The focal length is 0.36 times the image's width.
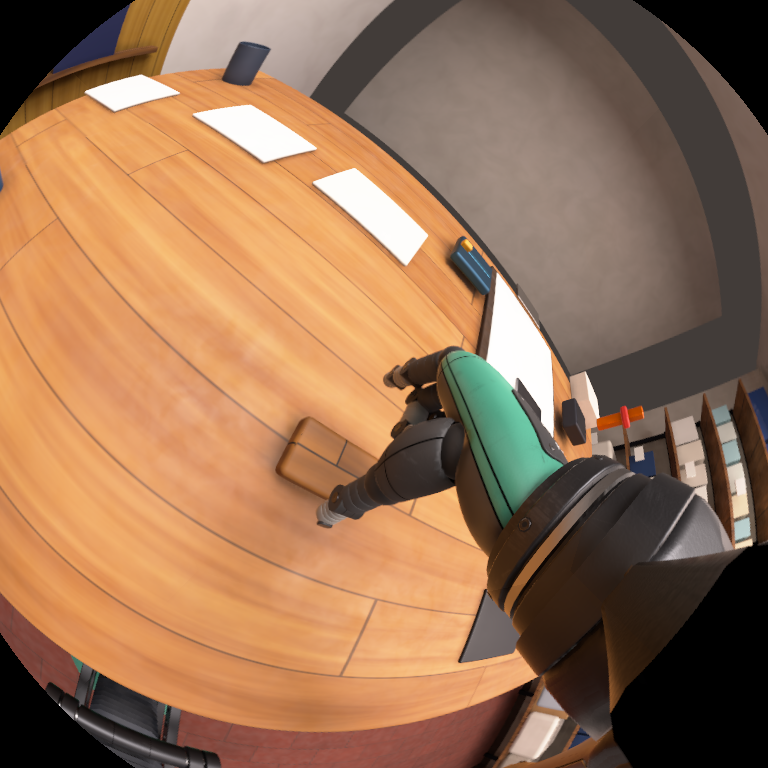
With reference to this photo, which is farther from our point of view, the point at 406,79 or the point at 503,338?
the point at 406,79

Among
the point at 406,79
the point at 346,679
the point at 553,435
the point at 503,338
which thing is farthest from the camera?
the point at 406,79

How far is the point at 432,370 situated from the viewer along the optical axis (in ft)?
0.497

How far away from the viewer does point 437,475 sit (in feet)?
0.315

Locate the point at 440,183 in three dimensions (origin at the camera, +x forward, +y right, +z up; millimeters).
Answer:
(2707, 692, 2454)

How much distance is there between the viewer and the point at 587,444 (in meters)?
0.964

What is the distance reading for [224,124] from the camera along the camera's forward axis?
0.271 meters

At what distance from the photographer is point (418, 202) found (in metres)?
0.577

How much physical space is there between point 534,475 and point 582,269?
4009 mm

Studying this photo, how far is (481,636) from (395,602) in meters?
0.223

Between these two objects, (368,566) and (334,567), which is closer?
(334,567)

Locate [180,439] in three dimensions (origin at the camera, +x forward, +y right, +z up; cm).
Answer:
(18.2, -16.8, -4.6)

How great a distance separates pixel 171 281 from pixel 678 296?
490.4 centimetres

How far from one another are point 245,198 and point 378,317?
0.255m

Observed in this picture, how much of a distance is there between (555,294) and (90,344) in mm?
4230

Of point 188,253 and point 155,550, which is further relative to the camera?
point 188,253

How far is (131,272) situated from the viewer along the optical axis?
0.175 metres

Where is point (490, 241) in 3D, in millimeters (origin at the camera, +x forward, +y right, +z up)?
(3064, 1380, 1847)

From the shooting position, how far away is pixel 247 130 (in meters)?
0.299

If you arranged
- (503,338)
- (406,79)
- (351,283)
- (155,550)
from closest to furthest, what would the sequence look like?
(155,550) → (351,283) → (503,338) → (406,79)

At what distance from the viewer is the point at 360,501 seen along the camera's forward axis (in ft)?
0.427

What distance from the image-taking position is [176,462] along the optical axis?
0.571ft

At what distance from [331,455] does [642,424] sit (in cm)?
391.5
